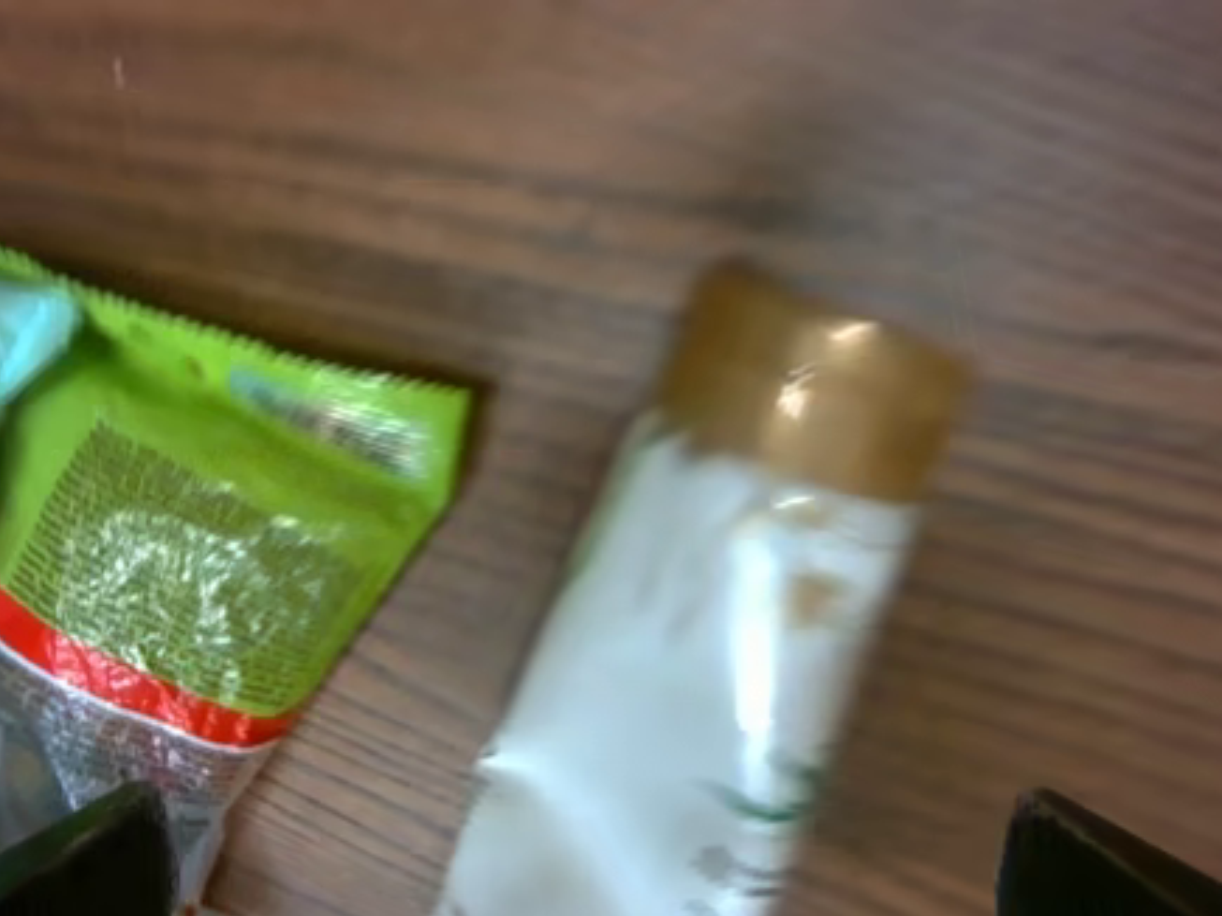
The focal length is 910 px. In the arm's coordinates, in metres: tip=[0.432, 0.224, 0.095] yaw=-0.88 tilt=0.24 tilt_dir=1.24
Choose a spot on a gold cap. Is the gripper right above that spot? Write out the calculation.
Gold cap: at (804, 389)
Where the gripper would land: (628, 632)
Offset right in the image ≈ 0.027 m
Offset up in the image ≈ 0.042 m
Image right, in the arm's axes = (cos(yaw), sin(yaw)) = (cos(-0.88), sin(-0.88)) = (0.637, -0.771)
Image up, in the arm's axes = (-sin(yaw), cos(yaw)) = (0.771, 0.637)
Move = offset right · image right + offset up · image up = 0.027 · (0.637, -0.771) + 0.042 · (0.771, 0.637) = (0.050, 0.006) m
New position = tip + move = (0.432, 0.224) + (0.050, 0.006) = (0.482, 0.230) m
Distance to move = √(0.050² + 0.006²) = 0.050 m
Lined up (within 0.02 m)? 0.050 ≥ 0.02, so no
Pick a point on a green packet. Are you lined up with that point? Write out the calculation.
Green packet: at (217, 487)
Where the gripper would land: (628, 632)
Offset right in the image ≈ -0.081 m
Offset up in the image ≈ 0.019 m
Image right, in the arm's axes = (cos(yaw), sin(yaw)) = (cos(-0.88), sin(-0.88)) = (0.637, -0.771)
Image up, in the arm's axes = (-sin(yaw), cos(yaw)) = (0.771, 0.637)
Move = offset right · image right + offset up · image up = -0.081 · (0.637, -0.771) + 0.019 · (0.771, 0.637) = (-0.037, 0.075) m
New position = tip + move = (0.432, 0.224) + (-0.037, 0.075) = (0.395, 0.299) m
Distance to move = √((-0.037)² + 0.075²) = 0.084 m
Lined up (within 0.02 m)? 0.084 ≥ 0.02, so no
